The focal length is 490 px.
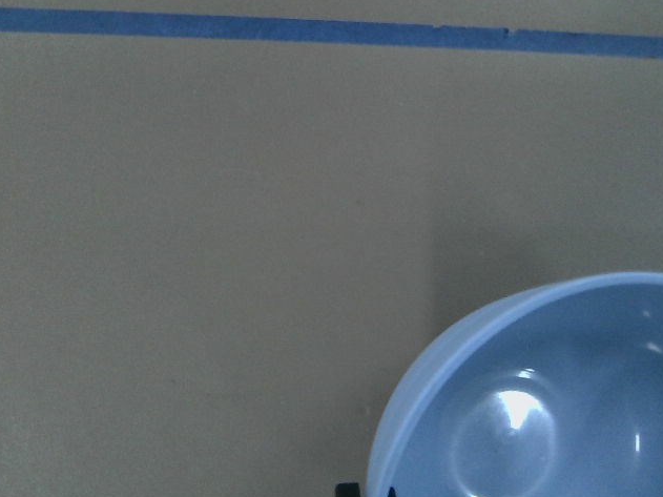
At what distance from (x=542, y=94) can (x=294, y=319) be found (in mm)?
144

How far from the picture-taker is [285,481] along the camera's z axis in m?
0.204

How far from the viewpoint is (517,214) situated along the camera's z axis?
0.688 feet

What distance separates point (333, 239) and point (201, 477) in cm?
11.3

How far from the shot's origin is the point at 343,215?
0.674ft

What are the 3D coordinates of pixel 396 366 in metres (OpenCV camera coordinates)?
(0.028, 0.050, 0.206)

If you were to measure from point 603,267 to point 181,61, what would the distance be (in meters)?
0.199

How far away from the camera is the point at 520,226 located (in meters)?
0.210

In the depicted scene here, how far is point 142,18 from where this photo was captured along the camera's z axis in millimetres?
202

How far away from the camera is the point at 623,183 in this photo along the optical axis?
21.2cm

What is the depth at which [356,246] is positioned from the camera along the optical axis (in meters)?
0.206

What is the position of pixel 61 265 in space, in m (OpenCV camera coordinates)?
(-0.111, 0.007, 0.199)

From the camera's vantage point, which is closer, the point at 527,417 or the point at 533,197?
the point at 527,417

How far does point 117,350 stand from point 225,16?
0.478 ft

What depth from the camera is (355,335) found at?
205mm

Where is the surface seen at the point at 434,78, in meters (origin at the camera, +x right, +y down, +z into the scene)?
(0.044, -0.073, 0.208)

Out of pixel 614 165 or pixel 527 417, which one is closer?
pixel 527 417

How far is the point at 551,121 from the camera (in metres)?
0.211

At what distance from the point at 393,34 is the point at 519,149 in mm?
73

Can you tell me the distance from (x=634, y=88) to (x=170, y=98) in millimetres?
200
